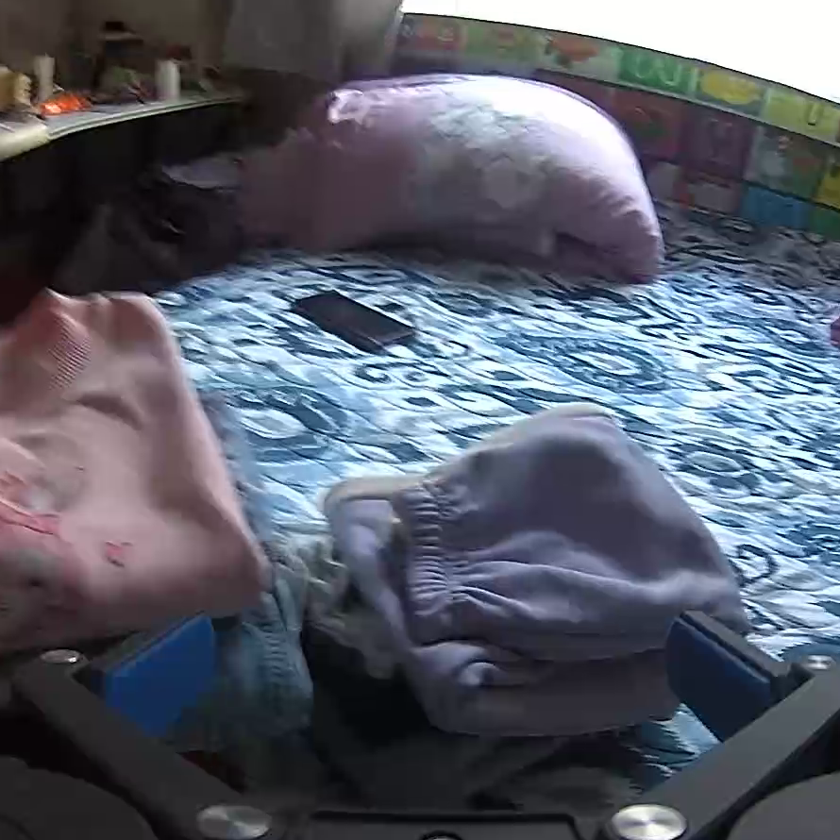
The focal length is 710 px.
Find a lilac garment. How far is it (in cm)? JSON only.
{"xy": [529, 577], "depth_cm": 32.0}
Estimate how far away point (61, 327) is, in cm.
29.1
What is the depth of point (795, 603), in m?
0.482
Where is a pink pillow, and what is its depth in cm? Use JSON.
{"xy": [519, 172], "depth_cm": 101.1}
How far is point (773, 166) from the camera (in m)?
1.399
